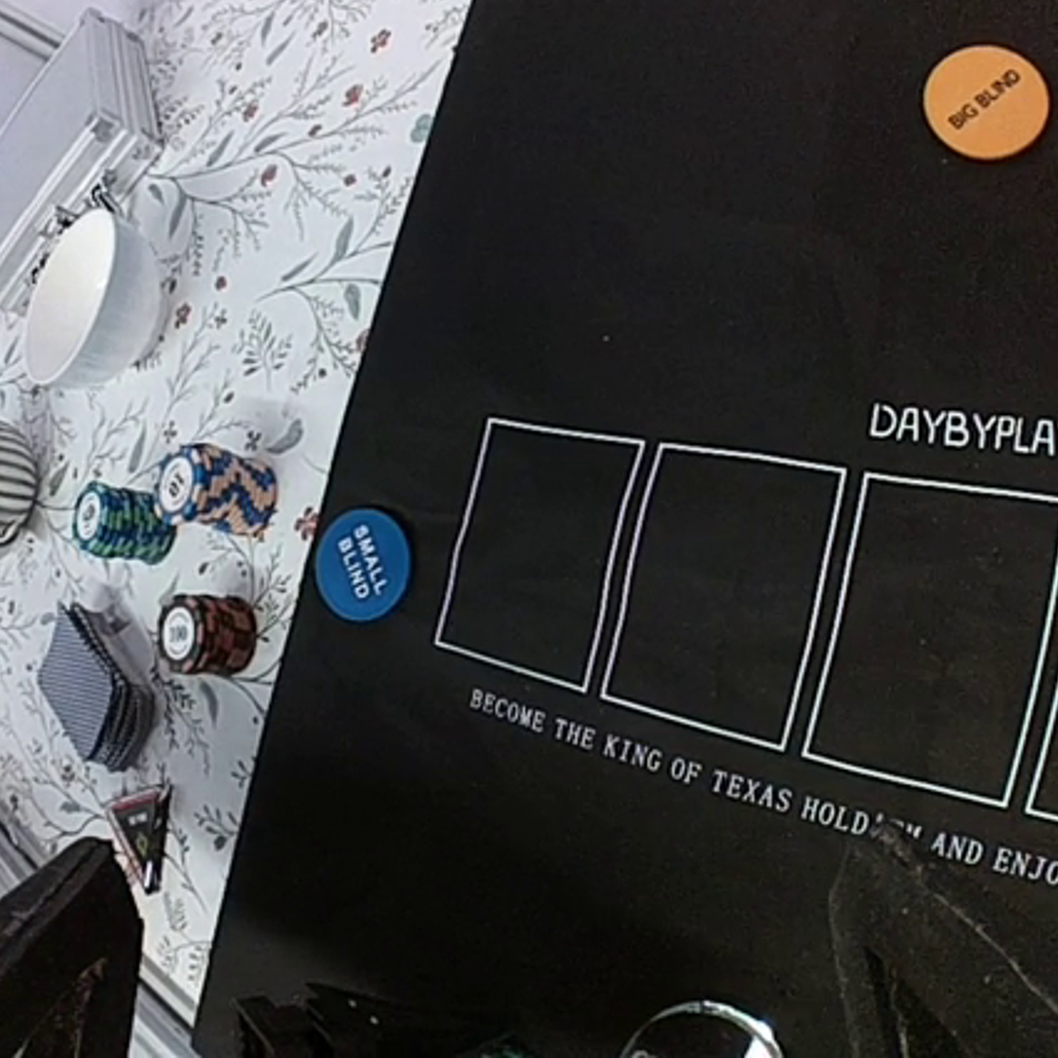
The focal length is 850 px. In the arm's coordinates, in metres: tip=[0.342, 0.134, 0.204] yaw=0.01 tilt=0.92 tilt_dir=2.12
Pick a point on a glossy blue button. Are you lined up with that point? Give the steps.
Glossy blue button: at (362, 553)
Where the gripper would land if it went straight down: (823, 765)
Offset right in the picture: about -0.185 m
Offset up in the picture: about 0.095 m
Picture right, in the arm's axes = (cos(yaw), sin(yaw)) = (cos(0.01), sin(0.01)) = (1.000, 0.010)
Picture up, in the arm's axes = (-sin(yaw), cos(yaw)) = (-0.010, 1.000)
Move = offset right * picture right + offset up * picture up = -0.185 * (1.000, 0.010) + 0.095 * (-0.010, 1.000) = (-0.186, 0.093) m
Target = tip + move = (0.342, 0.134) + (-0.186, 0.093) = (0.156, 0.227) m
Length of the move = sqrt((-0.186)^2 + 0.093^2) = 0.208 m
Lined up (within 0.02 m)? 0.208 >= 0.02, so no
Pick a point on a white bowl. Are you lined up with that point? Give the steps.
White bowl: at (98, 309)
Where the gripper would land if it went straight down: (823, 765)
Offset right in the picture: about -0.350 m
Offset up in the picture: about 0.249 m
Picture right, in the arm's axes = (cos(yaw), sin(yaw)) = (cos(0.01), sin(0.01)) = (1.000, 0.010)
Picture up, in the arm's axes = (-sin(yaw), cos(yaw)) = (-0.010, 1.000)
Move = offset right * picture right + offset up * picture up = -0.350 * (1.000, 0.010) + 0.249 * (-0.010, 1.000) = (-0.352, 0.245) m
Target = tip + move = (0.342, 0.134) + (-0.352, 0.245) = (-0.010, 0.379) m
Length of the move = sqrt((-0.352)^2 + 0.245^2) = 0.429 m
Lined up (within 0.02 m)? 0.429 >= 0.02, so no
